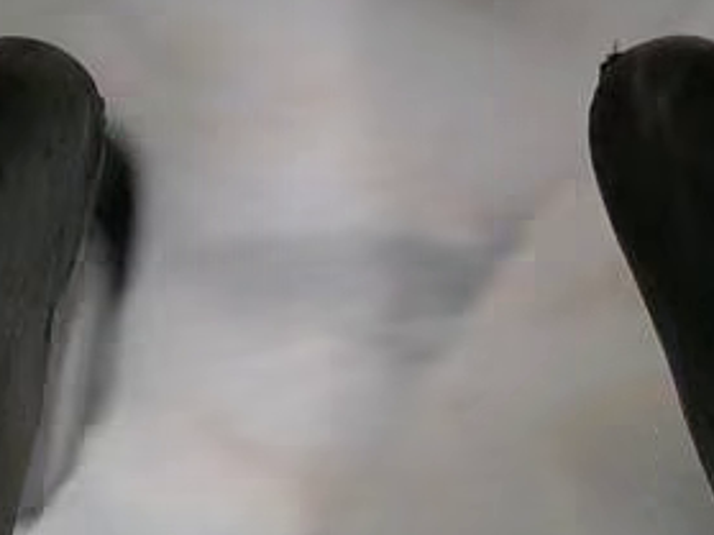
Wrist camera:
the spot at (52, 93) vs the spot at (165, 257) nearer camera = The spot at (52, 93).
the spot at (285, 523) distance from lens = 675 millimeters.
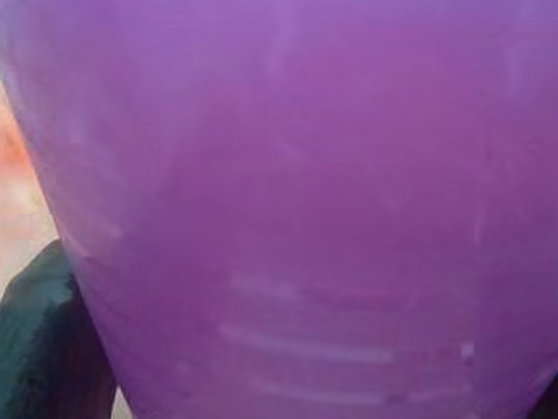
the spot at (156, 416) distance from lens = 75 millimeters.
